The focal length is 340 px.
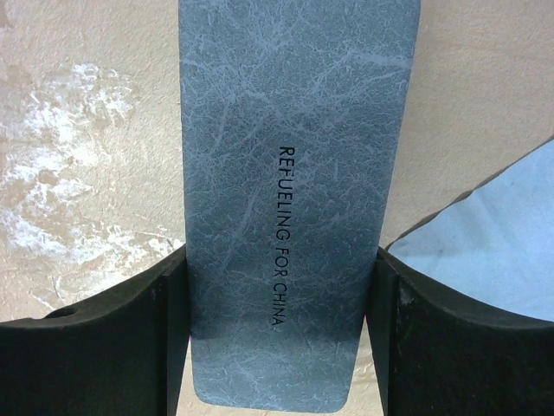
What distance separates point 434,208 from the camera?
0.474ft

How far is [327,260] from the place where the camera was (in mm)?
115

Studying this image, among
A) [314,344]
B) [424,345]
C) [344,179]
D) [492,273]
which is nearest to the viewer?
[424,345]

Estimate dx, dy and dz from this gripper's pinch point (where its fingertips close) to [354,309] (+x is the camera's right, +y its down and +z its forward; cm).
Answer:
(2.7, 1.9, -2.8)

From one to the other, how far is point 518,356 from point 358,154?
0.065m

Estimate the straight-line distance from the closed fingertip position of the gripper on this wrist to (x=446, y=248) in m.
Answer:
0.074

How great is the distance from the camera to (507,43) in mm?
121

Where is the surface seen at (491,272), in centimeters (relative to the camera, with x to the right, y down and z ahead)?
(9.6, 2.8, 15.5)

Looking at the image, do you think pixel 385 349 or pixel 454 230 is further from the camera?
pixel 454 230

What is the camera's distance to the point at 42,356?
53 mm

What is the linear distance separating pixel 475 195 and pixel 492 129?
2.7 cm

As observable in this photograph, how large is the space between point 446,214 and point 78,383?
139 millimetres

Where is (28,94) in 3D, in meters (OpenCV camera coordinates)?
(-0.100, -0.046, 0.131)

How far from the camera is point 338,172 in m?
0.104

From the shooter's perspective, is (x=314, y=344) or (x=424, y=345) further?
(x=314, y=344)

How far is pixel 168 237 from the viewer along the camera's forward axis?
15.3cm

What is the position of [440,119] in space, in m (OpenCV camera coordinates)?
(0.061, -0.036, 0.131)

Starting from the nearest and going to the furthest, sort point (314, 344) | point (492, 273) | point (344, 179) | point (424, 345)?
point (424, 345) < point (344, 179) < point (314, 344) < point (492, 273)

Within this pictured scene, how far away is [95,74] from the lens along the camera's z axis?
12.8 centimetres

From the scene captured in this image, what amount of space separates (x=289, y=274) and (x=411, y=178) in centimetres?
6.6

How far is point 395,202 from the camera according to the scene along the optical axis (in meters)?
0.144

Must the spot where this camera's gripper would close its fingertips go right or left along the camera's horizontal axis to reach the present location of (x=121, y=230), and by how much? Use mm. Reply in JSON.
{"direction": "left", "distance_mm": 71}

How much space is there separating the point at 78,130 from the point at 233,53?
83mm

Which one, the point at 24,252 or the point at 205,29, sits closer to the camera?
the point at 205,29

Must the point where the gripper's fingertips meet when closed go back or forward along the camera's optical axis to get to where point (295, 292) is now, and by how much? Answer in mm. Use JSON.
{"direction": "back", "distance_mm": 30}

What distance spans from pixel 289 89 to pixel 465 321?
7.1cm

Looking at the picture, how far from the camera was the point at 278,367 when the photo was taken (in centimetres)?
13.3
